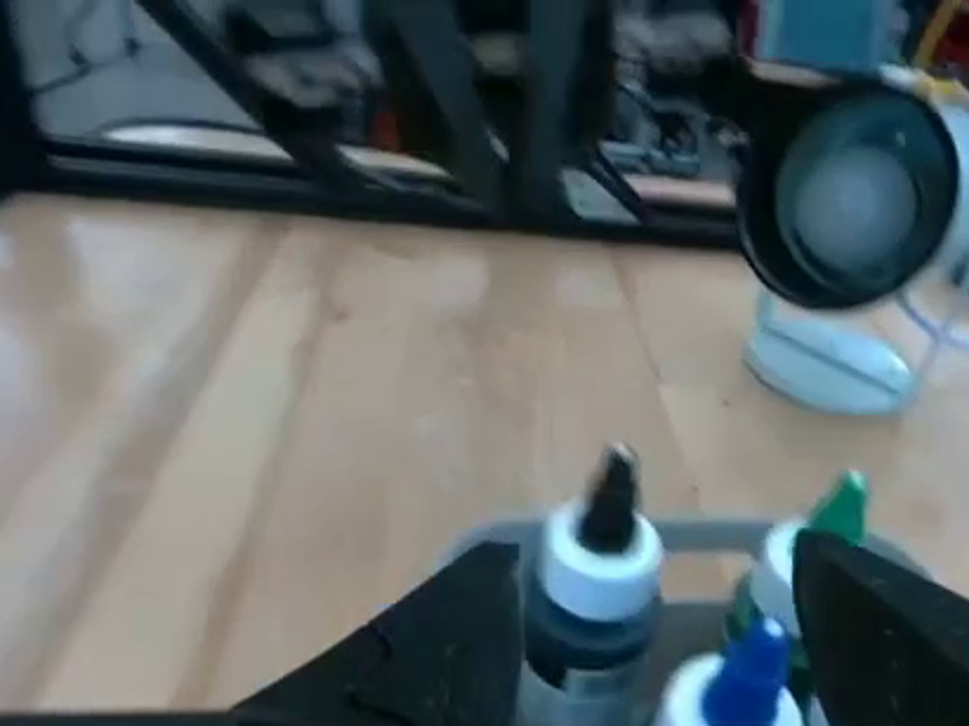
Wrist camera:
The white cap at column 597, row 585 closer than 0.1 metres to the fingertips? Yes
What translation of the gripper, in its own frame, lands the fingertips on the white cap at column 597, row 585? 0.008 metres left; 0.038 metres down; 0.055 metres forward
